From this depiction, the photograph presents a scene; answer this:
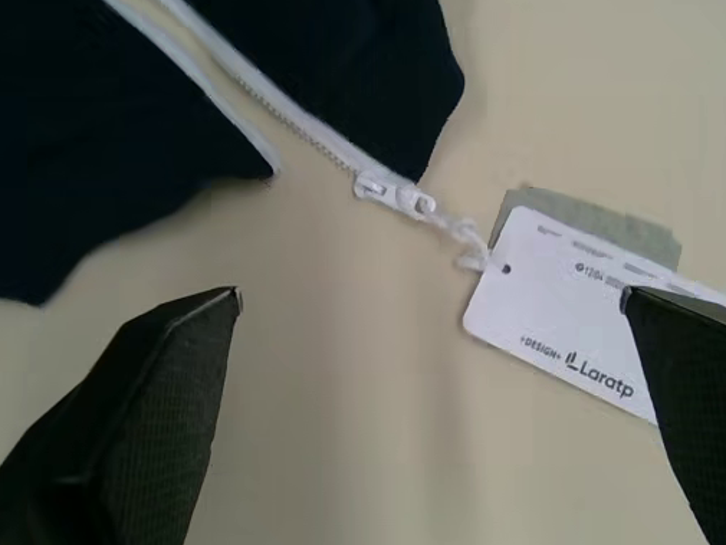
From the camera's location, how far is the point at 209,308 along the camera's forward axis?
89mm

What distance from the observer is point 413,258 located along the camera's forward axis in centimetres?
21.0

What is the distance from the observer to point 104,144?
213 millimetres

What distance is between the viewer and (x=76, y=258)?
20.8 cm

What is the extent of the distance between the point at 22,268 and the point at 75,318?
0.085ft

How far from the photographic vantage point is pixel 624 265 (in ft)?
0.681

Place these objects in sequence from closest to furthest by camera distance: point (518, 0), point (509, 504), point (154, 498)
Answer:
point (154, 498) → point (509, 504) → point (518, 0)

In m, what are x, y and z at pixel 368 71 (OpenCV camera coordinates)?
(0.002, -0.081, 0.226)

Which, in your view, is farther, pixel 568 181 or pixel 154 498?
pixel 568 181

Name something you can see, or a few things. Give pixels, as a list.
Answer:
- tag (581, 328)

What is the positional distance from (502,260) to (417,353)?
1.85 inches

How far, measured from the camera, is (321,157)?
0.225 meters

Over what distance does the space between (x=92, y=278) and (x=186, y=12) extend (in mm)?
111

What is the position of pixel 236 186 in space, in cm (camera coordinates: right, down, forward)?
(-4.9, -3.4, 22.2)

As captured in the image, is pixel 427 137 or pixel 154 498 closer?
pixel 154 498

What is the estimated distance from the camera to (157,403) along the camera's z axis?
0.228 feet

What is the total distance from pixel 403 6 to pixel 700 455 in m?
0.206

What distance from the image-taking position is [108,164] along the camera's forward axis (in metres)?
0.211
